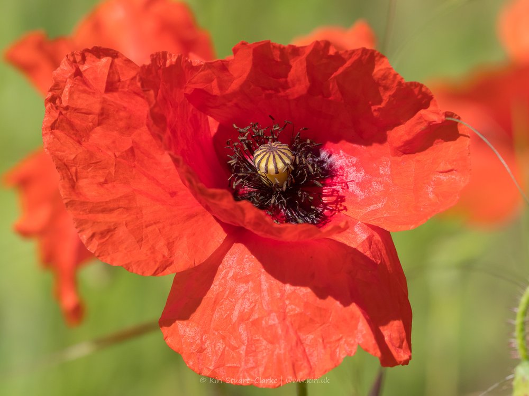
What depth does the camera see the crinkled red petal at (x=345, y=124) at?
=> 184 millimeters
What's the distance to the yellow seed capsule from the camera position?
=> 185 millimeters
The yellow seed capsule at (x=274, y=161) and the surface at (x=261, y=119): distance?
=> 9 millimeters
